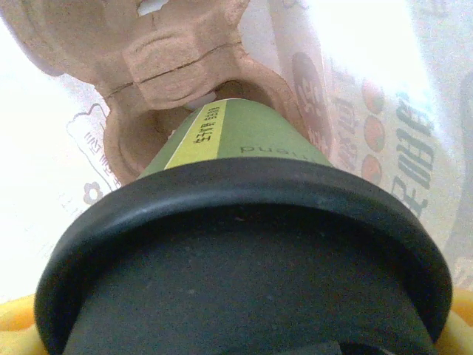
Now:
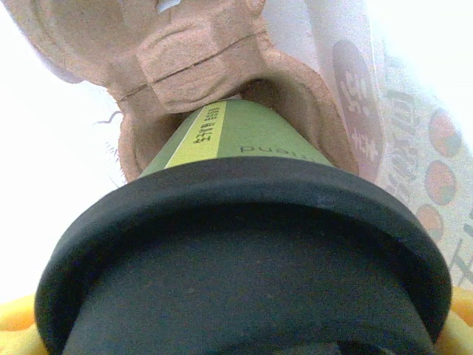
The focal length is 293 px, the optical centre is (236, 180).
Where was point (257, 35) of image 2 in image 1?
[233, 44]
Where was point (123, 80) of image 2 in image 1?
[109, 79]
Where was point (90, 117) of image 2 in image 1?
[72, 110]
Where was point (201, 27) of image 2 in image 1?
[184, 35]
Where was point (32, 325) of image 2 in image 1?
moved
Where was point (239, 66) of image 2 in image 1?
[216, 70]
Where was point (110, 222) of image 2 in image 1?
on the gripper
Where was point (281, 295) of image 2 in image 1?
on the gripper
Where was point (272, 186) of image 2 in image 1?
moved
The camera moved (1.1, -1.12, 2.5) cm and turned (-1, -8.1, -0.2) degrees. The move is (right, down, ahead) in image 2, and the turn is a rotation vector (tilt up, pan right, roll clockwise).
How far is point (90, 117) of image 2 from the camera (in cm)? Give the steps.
Match in image 1: (72, 110)
Lens distortion: small
Corrected for the turn = (72, 110) rotated by (1, 8.1, 0.2) degrees = (122, 109)
Parallax in x = 122 - 90 = 32 px
Pixels from centre = 122 - 236 = -114 px
Depth = (focal length * move right - pixels from centre * move ahead) / parallax = (293 * 1.1 - (-114) * 2.5) / 32 = (322.3 - (-285)) / 32 = 607.3 / 32 = 19.0 cm
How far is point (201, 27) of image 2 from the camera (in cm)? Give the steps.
Match in image 1: (184, 35)
Lens distortion: small
Corrected for the turn = (184, 35) rotated by (1, 8.1, 0.2) degrees = (226, 31)
Parallax in x = 226 - 201 = 25 px
Pixels from centre = 226 - 236 = -10 px
Depth = (focal length * move right - pixels from centre * move ahead) / parallax = (293 * 1.1 - (-10) * 2.5) / 25 = (322.3 - (-25)) / 25 = 347.3 / 25 = 13.9 cm
